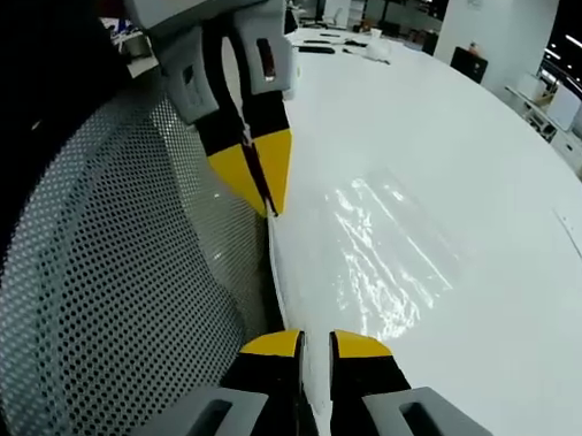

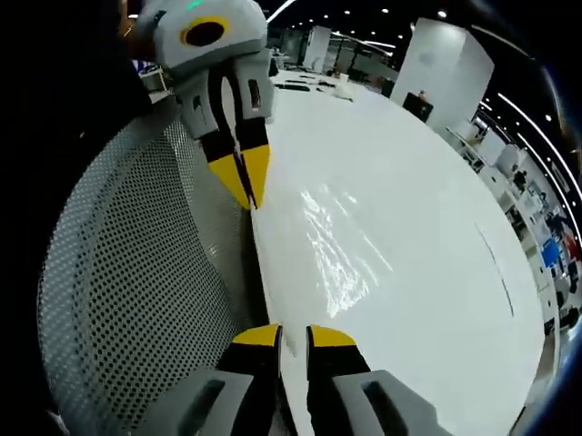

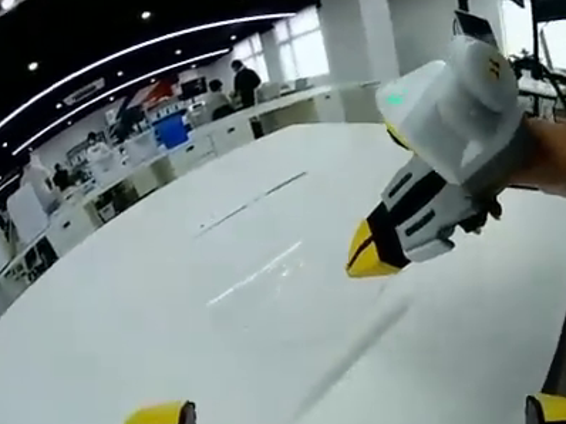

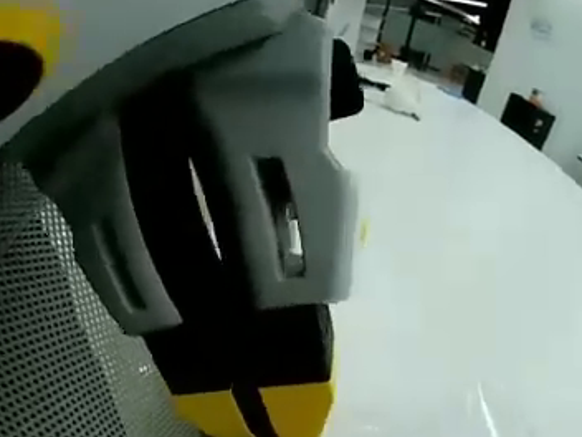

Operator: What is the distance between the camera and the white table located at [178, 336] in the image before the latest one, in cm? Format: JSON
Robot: {"estimate_cm": 33.8}
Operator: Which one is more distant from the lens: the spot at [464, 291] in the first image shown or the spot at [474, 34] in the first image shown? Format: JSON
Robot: {"estimate": "spot at [474, 34] in the first image shown"}
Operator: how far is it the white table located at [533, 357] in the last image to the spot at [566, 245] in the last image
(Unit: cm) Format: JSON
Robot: {"estimate_cm": 36.2}
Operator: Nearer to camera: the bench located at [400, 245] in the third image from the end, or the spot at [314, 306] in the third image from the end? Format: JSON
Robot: {"estimate": "spot at [314, 306] in the third image from the end"}
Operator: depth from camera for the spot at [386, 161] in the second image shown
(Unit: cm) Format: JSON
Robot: {"estimate_cm": 40.4}
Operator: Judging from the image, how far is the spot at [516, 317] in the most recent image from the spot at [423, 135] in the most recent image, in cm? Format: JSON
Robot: {"estimate_cm": 52.6}
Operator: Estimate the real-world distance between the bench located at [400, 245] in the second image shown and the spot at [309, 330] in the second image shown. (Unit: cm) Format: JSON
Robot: {"estimate_cm": 22.5}
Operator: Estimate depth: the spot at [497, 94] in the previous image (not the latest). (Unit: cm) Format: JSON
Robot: {"estimate_cm": 11.0}
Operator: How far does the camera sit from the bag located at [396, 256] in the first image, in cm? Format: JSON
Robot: {"estimate_cm": 22.4}
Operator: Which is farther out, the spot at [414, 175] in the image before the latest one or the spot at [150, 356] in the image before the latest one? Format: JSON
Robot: {"estimate": "spot at [150, 356] in the image before the latest one"}
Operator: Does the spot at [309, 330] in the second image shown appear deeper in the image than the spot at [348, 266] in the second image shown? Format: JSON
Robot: {"estimate": false}
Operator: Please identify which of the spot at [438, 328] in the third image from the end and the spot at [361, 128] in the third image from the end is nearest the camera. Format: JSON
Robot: {"estimate": "spot at [438, 328] in the third image from the end"}
